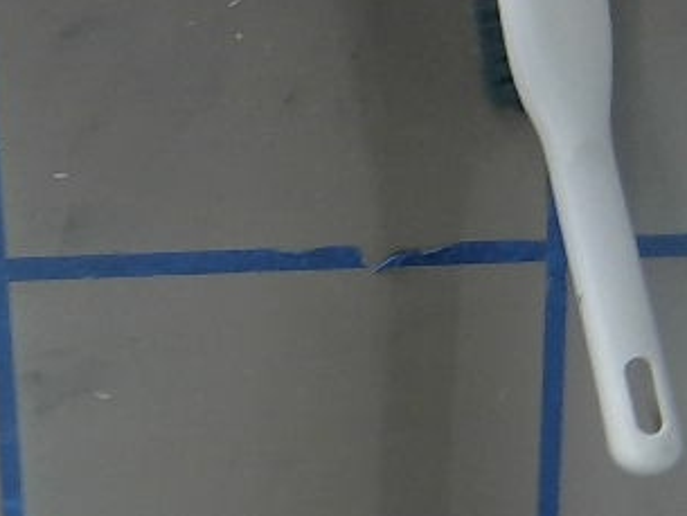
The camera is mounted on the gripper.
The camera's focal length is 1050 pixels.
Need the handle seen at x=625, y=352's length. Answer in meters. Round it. 0.12 meters.
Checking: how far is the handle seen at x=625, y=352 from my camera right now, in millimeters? 369 millimeters.
